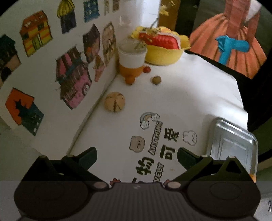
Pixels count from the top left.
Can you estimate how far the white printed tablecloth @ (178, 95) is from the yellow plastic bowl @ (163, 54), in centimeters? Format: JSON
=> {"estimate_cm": 13.9}
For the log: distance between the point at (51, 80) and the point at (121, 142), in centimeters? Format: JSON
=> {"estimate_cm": 19.5}
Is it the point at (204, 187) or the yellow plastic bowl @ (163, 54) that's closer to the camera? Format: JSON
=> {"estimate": "point at (204, 187)"}
